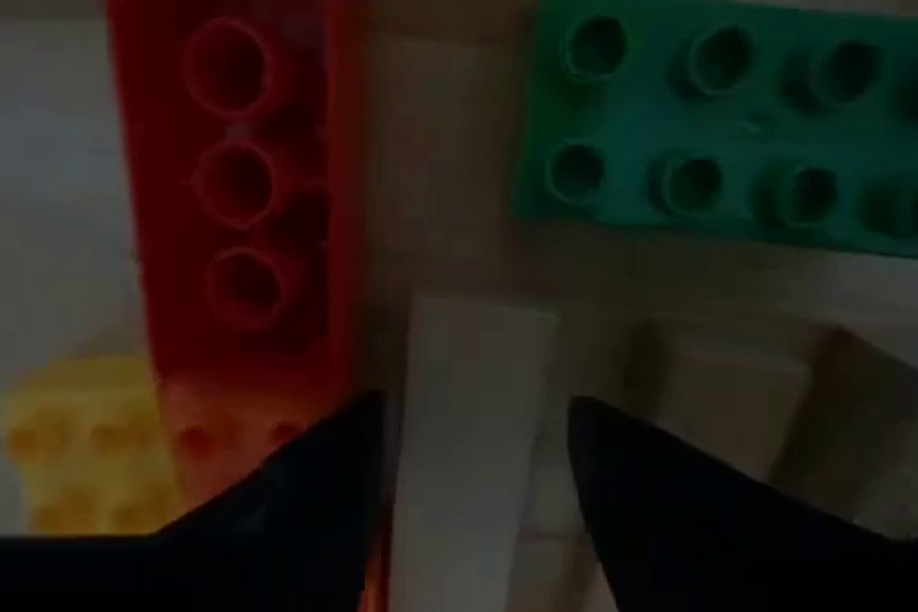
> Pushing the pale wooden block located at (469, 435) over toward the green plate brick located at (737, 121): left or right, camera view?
right
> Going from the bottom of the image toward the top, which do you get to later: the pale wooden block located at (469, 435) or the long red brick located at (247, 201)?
the long red brick
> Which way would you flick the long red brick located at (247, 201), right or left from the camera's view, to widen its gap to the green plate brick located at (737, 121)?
left
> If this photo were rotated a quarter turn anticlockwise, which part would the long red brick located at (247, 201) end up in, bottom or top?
bottom
